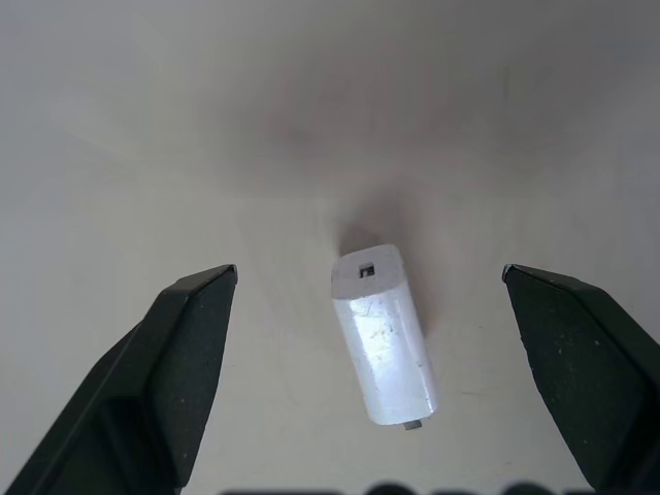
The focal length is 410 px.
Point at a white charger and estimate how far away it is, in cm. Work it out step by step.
Position in the image: (372, 298)
Edges: (349, 349), (420, 330)
Span in pixels = √((420 − 349)² + (349 − 330)²) = 73 px
Real span ≈ 2.3 cm
Distance = focal length × real span ÷ span in pixels = 410 × 2.3 ÷ 73 = 12.9 cm
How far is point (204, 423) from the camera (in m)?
0.079
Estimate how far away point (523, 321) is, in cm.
9.5
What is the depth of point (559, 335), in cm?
8.0
